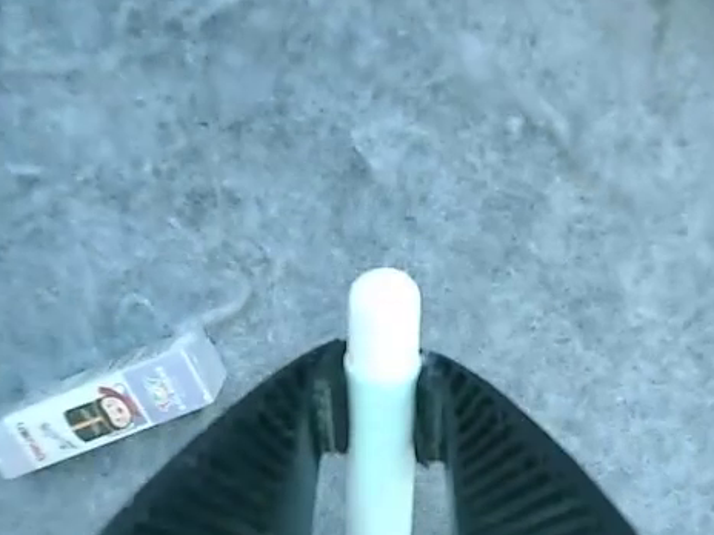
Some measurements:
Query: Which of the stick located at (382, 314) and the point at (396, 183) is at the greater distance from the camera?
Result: point at (396, 183)
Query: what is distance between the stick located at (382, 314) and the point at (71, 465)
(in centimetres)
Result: 12.3
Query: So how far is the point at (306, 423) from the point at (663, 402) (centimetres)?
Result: 11.3
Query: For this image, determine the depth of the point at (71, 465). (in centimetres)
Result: 20.2
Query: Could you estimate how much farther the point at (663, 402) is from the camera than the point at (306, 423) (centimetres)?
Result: 6.8
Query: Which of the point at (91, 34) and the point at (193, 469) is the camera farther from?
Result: point at (91, 34)
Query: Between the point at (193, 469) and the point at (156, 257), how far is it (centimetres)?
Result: 8.9
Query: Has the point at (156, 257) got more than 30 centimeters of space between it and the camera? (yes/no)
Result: no
